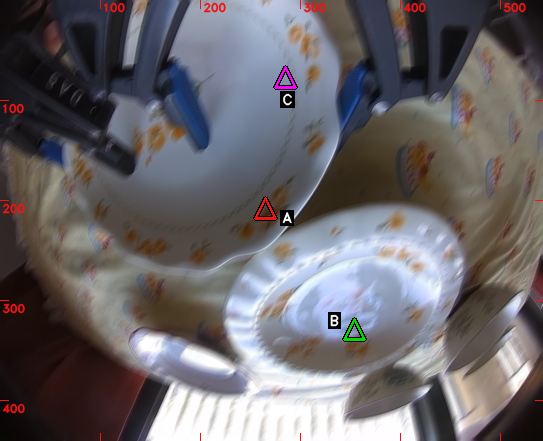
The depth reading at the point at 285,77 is 9.8cm.
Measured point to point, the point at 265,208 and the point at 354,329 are 15.6cm apart.
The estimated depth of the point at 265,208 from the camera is 11.0cm.
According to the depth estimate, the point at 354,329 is 16.3cm from the camera.
